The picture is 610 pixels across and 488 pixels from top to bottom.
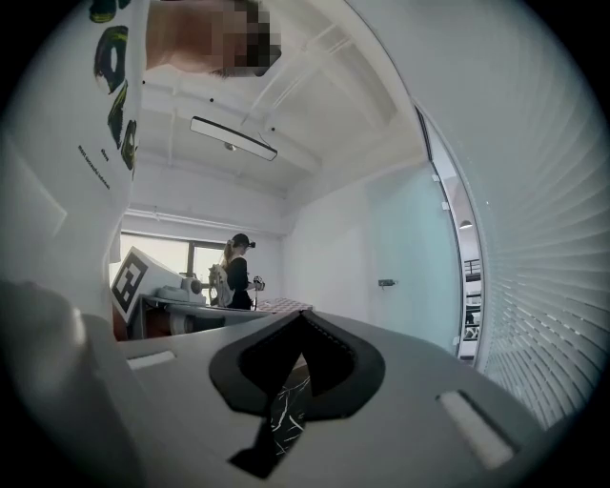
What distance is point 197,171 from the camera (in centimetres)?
228.7

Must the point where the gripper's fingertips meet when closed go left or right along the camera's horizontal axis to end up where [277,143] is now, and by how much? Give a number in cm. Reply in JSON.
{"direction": "left", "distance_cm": 45.1}

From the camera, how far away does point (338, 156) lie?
244.9cm

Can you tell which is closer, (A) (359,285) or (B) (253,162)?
(A) (359,285)

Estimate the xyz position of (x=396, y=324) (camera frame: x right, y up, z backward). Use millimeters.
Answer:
(1079, -983, -1372)

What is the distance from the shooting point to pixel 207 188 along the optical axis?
2429 mm

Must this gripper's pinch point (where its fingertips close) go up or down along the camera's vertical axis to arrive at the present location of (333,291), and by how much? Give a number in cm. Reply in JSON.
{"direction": "down", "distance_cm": 72.2}

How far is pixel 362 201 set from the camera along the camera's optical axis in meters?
2.04

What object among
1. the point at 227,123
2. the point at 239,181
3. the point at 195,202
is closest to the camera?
the point at 227,123

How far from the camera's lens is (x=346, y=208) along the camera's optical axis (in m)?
2.23

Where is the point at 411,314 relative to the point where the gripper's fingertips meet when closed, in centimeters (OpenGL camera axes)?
(120.5, -77.4, -118.9)

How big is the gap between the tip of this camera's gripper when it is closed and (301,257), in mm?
2640

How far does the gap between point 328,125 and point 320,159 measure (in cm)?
77.1

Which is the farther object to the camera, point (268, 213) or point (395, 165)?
point (268, 213)

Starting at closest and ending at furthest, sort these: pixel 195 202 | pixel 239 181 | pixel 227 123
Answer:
pixel 227 123
pixel 195 202
pixel 239 181

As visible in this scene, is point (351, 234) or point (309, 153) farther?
point (309, 153)

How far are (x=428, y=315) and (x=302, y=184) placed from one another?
3175mm

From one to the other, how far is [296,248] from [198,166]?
258.6 cm

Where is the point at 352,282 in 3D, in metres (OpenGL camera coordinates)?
(0.666, -0.590, -1.917)

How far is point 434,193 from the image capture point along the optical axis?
1.33 m

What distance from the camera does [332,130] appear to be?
2014 millimetres

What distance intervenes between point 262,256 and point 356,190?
217.7cm

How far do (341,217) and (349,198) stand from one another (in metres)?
0.34

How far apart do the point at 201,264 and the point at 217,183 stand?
5.405ft

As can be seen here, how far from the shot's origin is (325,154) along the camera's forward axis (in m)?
2.48

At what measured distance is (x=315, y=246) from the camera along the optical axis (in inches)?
99.88

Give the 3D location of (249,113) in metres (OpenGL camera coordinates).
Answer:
(-0.820, 1.880, -1.645)
